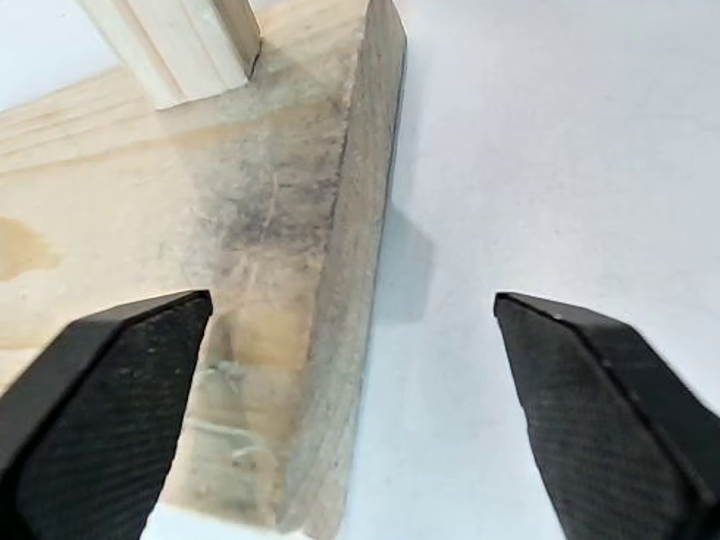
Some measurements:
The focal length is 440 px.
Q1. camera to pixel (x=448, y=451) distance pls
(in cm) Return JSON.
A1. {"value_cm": 10.9}

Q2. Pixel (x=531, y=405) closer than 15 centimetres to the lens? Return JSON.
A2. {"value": true}

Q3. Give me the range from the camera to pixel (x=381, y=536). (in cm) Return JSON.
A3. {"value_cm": 10.6}

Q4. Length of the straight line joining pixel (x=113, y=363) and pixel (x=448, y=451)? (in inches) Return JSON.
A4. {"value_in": 3.1}

